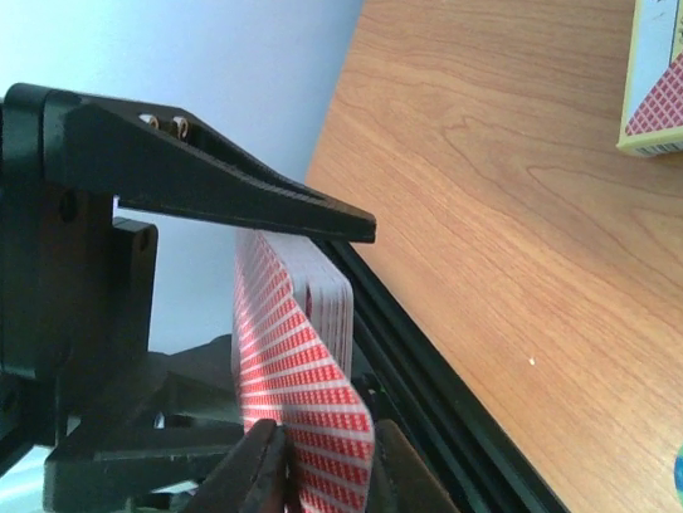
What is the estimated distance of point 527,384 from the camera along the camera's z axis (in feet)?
0.82

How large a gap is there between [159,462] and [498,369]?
0.19 meters

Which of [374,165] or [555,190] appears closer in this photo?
[555,190]

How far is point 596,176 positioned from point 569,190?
0.01 meters

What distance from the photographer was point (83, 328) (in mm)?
140

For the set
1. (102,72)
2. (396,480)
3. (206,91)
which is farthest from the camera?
(206,91)

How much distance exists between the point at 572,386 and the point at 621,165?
102 millimetres

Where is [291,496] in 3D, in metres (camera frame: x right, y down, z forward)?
(-0.009, 0.044, 0.088)

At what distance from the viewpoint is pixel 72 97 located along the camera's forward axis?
0.342 feet

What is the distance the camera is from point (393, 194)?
0.38 meters

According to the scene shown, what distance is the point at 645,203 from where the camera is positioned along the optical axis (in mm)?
211

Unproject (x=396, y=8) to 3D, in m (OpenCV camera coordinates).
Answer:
(0.045, -0.205, 0.414)

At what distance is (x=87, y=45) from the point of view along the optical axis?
44.2 centimetres

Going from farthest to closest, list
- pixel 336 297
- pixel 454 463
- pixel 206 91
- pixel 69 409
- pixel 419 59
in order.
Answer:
1. pixel 206 91
2. pixel 419 59
3. pixel 454 463
4. pixel 69 409
5. pixel 336 297

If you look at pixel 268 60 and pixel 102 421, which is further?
pixel 268 60

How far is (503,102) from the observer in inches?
11.50

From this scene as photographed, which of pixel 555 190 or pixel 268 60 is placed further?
pixel 268 60

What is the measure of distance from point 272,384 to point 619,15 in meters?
0.24

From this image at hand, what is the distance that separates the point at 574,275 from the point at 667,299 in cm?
4.3

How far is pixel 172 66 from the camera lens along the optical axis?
1.561 feet

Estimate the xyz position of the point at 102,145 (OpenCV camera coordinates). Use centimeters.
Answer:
(-5.2, -2.4, 10.6)

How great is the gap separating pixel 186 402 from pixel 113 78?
0.41 meters

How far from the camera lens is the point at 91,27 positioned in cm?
43.7
